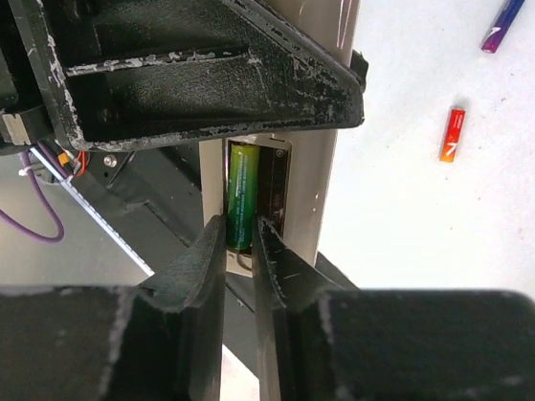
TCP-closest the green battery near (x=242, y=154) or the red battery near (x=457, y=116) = the green battery
